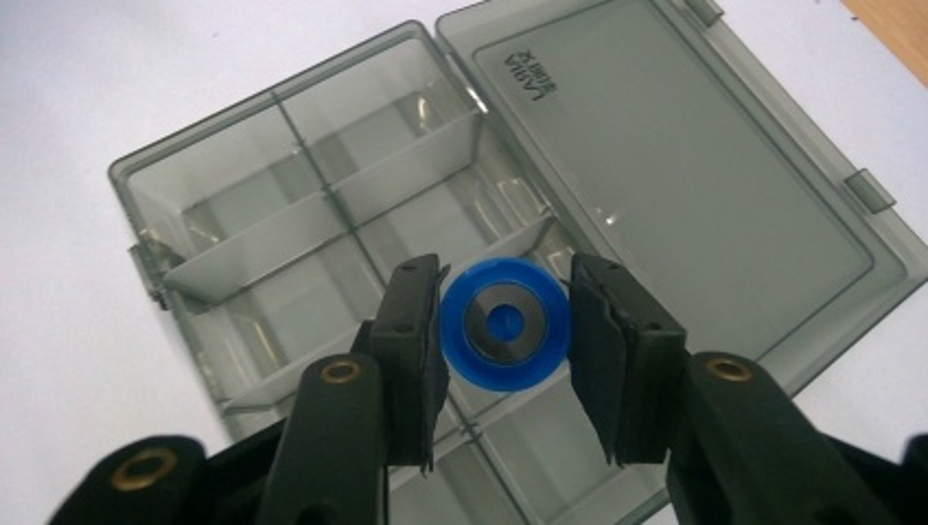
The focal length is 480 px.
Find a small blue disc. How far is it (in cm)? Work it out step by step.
Pixel: (504, 302)
Edge pixels: (505, 259), (505, 390)
Size in the image = 390 - 259 = 131 px
Physical size ~ 2.5 cm
Distance from the camera = focal length * physical size / size in the image = 480 * 2.5 / 131 = 9.2 cm
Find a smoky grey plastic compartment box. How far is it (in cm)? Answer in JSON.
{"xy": [587, 127], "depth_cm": 22.0}
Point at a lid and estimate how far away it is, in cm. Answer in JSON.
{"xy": [708, 189], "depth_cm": 21.5}
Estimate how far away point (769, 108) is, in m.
0.225
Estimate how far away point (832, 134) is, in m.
0.232
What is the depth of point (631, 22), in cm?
23.6
